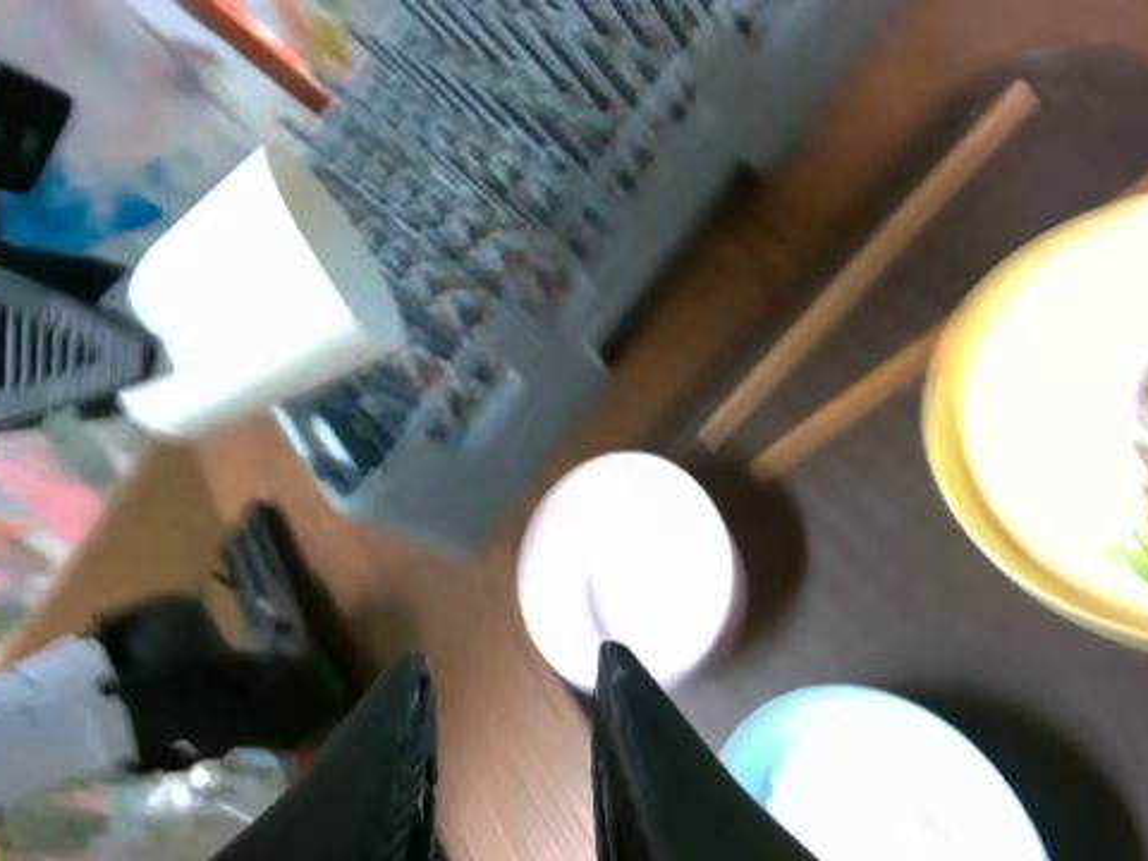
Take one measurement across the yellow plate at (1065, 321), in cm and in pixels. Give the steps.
True size ≈ 17.4 cm
Edges: (1068, 224), (1107, 634)
Apparent size = √((1107 − 1068)² + (634 − 224)²) = 412 px
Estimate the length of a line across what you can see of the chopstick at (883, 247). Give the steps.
True size ≈ 23.9 cm
Edges: (702, 442), (1031, 88)
Apparent size = √((1031 − 702)² + (442 − 88)²) = 483 px
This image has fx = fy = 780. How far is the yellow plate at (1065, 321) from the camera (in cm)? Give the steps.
Distance from the camera = focal length × true size / apparent size = 780 × 17.4 / 412 = 32.9 cm
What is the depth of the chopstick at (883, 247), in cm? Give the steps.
Distance from the camera = focal length × true size / apparent size = 780 × 23.9 / 483 = 38.6 cm
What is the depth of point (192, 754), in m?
0.45
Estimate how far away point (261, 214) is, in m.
0.23
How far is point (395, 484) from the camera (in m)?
0.46
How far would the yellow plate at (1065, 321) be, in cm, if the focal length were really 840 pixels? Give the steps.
Distance from the camera = focal length × true size / apparent size = 840 × 17.4 / 412 = 35.5 cm
